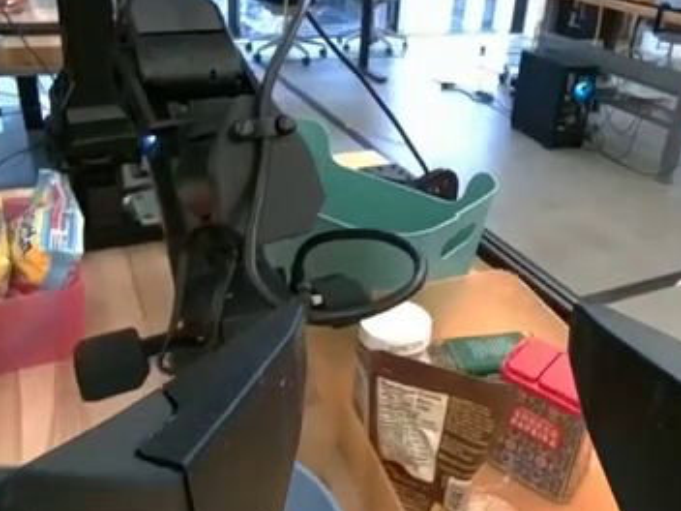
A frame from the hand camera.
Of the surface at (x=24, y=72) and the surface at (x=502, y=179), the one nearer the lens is the surface at (x=24, y=72).
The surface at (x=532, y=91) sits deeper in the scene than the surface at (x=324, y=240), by 3.15 metres.
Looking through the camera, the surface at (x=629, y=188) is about 3.12 metres away.
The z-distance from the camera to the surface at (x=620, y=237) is 2.66 metres.
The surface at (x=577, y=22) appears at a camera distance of 3.65 metres.
